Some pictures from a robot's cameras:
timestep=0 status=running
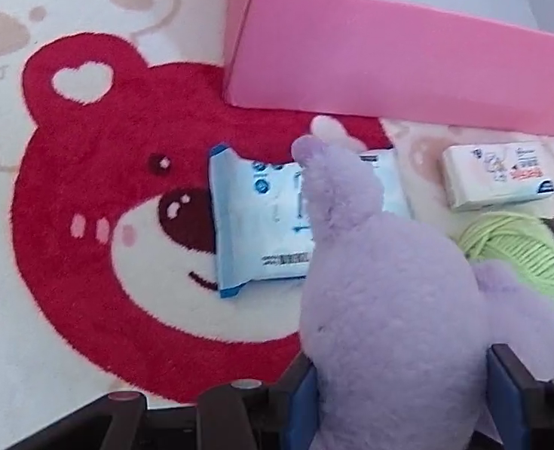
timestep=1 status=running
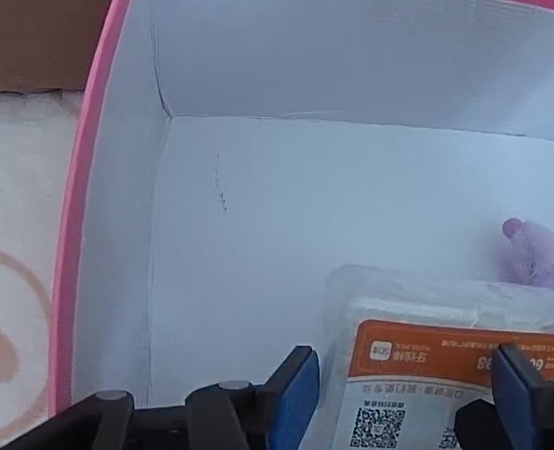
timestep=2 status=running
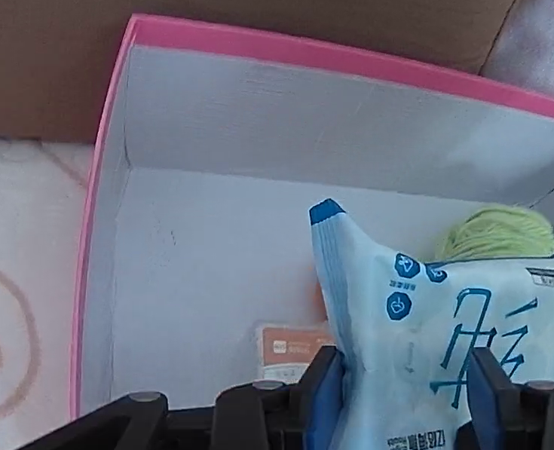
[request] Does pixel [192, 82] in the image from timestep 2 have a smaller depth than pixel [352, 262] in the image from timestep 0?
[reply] no
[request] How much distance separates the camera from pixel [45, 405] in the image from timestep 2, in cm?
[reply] approx. 23.9 cm
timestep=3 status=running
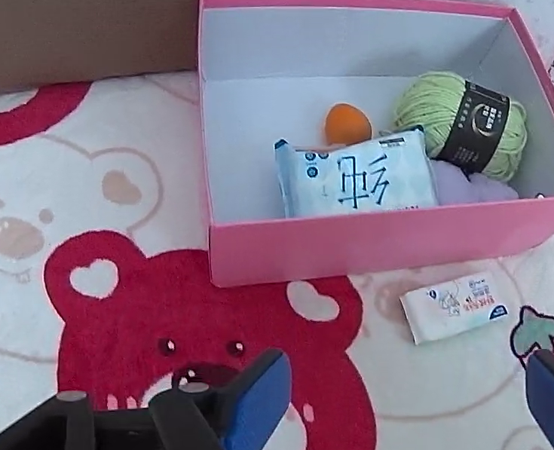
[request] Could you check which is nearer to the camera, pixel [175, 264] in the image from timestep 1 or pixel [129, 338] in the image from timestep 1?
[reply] pixel [129, 338] in the image from timestep 1
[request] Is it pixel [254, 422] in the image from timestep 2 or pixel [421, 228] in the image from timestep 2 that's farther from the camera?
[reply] pixel [421, 228] in the image from timestep 2
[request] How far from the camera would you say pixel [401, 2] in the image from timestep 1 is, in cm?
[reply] approx. 18.9 cm
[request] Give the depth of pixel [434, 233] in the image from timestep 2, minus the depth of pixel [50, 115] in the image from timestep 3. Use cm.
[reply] -13.3 cm
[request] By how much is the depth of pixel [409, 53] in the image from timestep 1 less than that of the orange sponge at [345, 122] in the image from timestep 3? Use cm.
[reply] 25.3 cm
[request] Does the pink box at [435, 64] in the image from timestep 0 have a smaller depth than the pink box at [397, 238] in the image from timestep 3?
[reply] yes
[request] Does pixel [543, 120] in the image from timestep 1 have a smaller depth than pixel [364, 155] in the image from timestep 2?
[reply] yes
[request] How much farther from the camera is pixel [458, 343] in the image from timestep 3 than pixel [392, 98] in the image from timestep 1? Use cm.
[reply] 17.9 cm
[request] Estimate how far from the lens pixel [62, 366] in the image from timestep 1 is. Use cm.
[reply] approx. 10.5 cm
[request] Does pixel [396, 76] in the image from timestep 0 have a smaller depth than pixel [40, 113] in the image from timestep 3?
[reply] yes
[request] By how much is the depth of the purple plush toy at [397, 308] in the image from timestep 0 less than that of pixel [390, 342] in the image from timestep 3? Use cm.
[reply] 29.7 cm
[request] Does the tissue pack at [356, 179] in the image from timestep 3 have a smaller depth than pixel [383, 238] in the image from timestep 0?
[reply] no
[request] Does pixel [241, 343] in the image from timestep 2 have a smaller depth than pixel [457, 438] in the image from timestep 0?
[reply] no
